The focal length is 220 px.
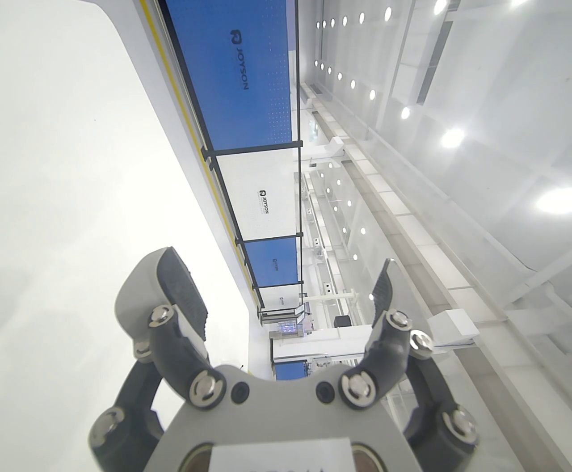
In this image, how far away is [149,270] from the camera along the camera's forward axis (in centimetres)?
8.5

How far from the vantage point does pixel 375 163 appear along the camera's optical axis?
5.001m

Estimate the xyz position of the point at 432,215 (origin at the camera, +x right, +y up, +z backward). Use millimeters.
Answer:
(2832, 661, -3809)

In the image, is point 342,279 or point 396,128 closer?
point 396,128

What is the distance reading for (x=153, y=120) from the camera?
0.365 m

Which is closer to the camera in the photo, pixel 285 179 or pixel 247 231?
pixel 285 179

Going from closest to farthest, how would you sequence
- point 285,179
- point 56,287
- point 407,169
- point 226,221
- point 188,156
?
point 56,287 < point 188,156 < point 285,179 < point 226,221 < point 407,169

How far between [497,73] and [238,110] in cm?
311.7

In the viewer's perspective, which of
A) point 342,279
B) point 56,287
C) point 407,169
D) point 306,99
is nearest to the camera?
point 56,287

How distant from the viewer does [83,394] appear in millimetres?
193

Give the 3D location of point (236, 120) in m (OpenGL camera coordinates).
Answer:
(-0.494, 1.331, -2.047)

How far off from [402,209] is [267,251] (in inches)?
125.30

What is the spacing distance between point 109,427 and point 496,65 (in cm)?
408.5

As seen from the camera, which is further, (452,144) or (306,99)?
(306,99)

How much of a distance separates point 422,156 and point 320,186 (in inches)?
124.55

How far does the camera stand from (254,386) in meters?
0.061

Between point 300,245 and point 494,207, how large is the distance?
2.777 meters

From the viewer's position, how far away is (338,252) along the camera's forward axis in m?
5.973

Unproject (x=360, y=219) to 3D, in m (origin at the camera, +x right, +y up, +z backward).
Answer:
(2.076, 0.821, -5.399)

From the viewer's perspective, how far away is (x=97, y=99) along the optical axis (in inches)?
9.63

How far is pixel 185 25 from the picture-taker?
5.041 ft

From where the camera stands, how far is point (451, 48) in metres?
2.710

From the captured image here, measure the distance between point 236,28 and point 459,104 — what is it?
3194 millimetres
